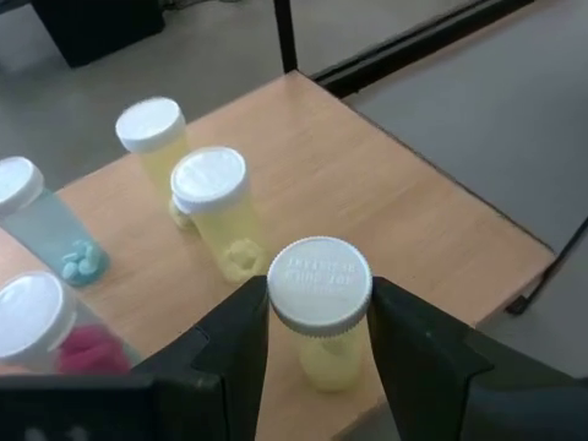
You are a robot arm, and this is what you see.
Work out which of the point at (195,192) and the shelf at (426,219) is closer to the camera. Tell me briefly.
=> The point at (195,192), by the look of it.
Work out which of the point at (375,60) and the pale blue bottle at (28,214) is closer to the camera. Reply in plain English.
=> The pale blue bottle at (28,214), by the look of it.
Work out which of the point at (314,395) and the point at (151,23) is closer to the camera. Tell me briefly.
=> The point at (314,395), by the look of it.
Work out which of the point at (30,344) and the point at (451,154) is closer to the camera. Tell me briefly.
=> The point at (30,344), by the look of it.
